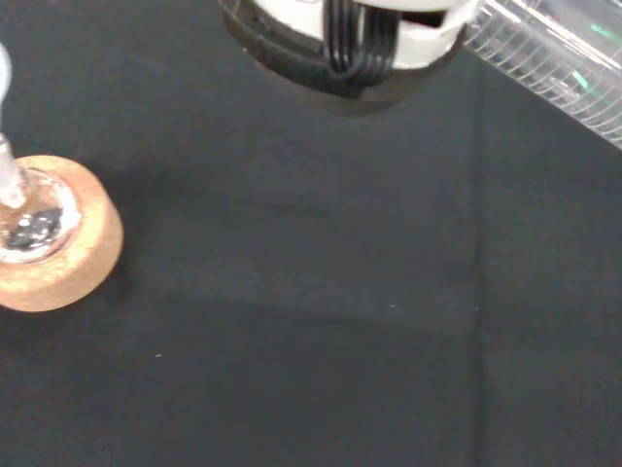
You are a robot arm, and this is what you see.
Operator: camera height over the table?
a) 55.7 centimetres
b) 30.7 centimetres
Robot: b
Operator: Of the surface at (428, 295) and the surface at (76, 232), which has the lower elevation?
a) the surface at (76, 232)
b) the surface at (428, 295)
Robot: b
